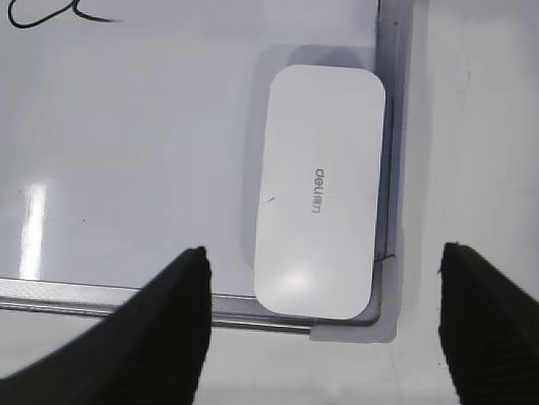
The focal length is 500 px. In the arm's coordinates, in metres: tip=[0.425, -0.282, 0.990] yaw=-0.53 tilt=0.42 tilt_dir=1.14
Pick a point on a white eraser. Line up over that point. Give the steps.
White eraser: at (317, 191)
Going straight down, the gripper lands at: (329, 219)
Offset right in the image ≈ -0.006 m
Offset up in the image ≈ 0.014 m
Image right, in the arm's axes = (cos(yaw), sin(yaw)) = (cos(-0.53), sin(-0.53)) = (0.863, -0.506)
Image up, in the arm's axes = (-sin(yaw), cos(yaw)) = (0.506, 0.863)
Move = offset right * image right + offset up * image up = -0.006 * (0.863, -0.506) + 0.014 * (0.506, 0.863) = (0.002, 0.015) m
Target = tip + move = (0.425, -0.282) + (0.002, 0.015) = (0.427, -0.267) m
Length of the move = sqrt(0.002^2 + 0.015^2) = 0.015 m
Lined up before the move (within 0.02 m)? 0.015 < 0.02, so yes
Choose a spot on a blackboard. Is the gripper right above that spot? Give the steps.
Blackboard: at (154, 150)
Going straight down, the gripper lands at: (329, 219)
Offset right in the image ≈ -0.106 m
Offset up in the image ≈ 0.038 m
Image right, in the arm's axes = (cos(yaw), sin(yaw)) = (cos(-0.53), sin(-0.53)) = (0.863, -0.506)
Image up, in the arm's axes = (-sin(yaw), cos(yaw)) = (0.506, 0.863)
Move = offset right * image right + offset up * image up = -0.106 * (0.863, -0.506) + 0.038 * (0.506, 0.863) = (-0.072, 0.086) m
Target = tip + move = (0.425, -0.282) + (-0.072, 0.086) = (0.353, -0.196) m
Length of the move = sqrt((-0.072)^2 + 0.086^2) = 0.112 m
Lined up (within 0.02 m)? 0.112 >= 0.02, so no
